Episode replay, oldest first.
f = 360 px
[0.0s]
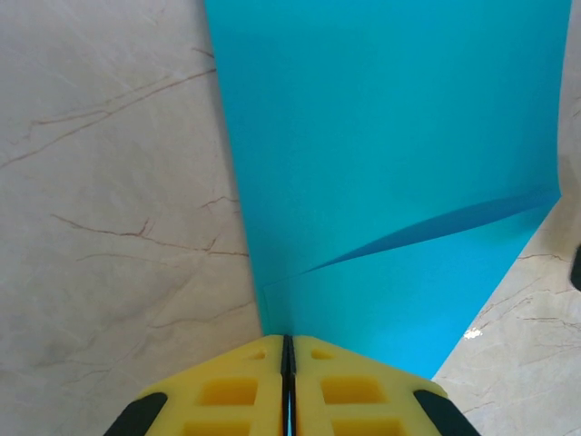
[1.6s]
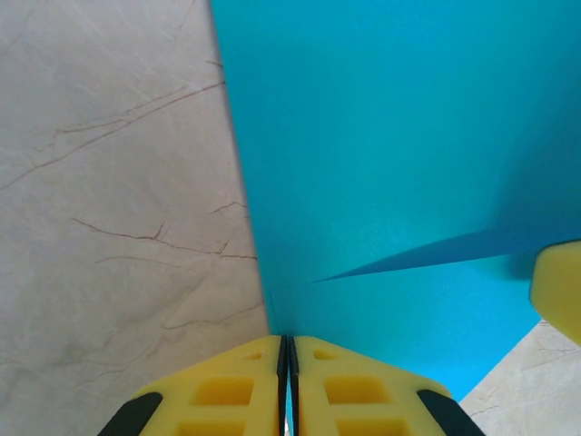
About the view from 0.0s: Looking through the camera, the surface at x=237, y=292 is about 3.4 inches away.
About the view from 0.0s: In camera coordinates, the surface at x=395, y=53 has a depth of 3.2 inches.
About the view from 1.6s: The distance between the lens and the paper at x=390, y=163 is 3.5 inches.
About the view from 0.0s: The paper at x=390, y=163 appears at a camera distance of 3.5 inches.
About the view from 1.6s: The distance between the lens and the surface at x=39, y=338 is 2.9 inches.
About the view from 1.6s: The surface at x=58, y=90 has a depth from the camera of 2.6 inches.
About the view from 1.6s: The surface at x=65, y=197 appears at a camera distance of 2.8 inches.
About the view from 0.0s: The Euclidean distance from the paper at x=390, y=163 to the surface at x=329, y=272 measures 1.2 inches.
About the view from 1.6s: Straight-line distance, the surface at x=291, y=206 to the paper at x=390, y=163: 1.1 inches.
